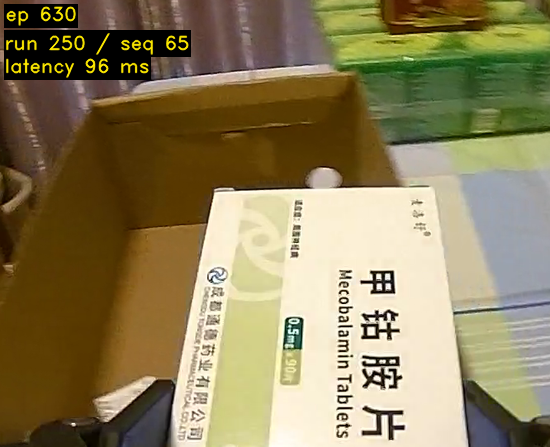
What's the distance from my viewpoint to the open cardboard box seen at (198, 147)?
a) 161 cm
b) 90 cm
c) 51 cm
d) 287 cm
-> c) 51 cm
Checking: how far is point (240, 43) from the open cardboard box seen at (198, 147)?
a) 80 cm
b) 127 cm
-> b) 127 cm
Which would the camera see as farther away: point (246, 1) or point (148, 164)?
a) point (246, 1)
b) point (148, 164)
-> a) point (246, 1)
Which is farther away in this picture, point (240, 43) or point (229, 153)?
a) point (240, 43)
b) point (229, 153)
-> a) point (240, 43)
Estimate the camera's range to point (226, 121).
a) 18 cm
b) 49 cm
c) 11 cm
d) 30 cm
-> b) 49 cm
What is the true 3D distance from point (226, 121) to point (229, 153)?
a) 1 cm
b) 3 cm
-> b) 3 cm
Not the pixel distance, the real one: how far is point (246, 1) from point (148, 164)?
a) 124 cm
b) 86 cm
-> a) 124 cm
